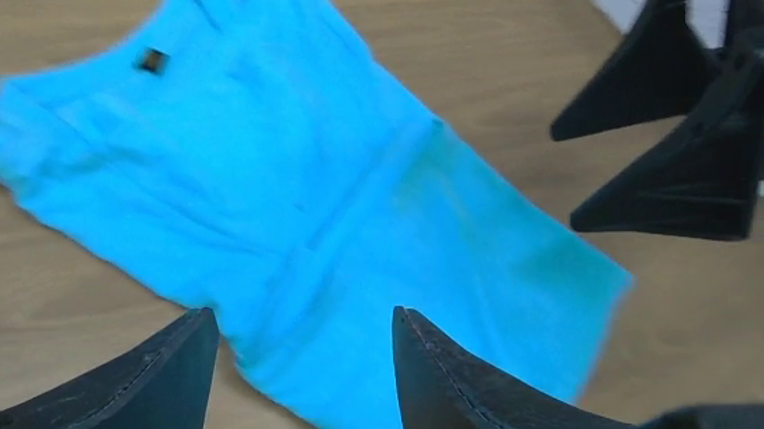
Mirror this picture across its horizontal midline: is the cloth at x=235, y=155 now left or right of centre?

left

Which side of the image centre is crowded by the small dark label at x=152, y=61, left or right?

left

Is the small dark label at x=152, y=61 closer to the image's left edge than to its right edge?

yes

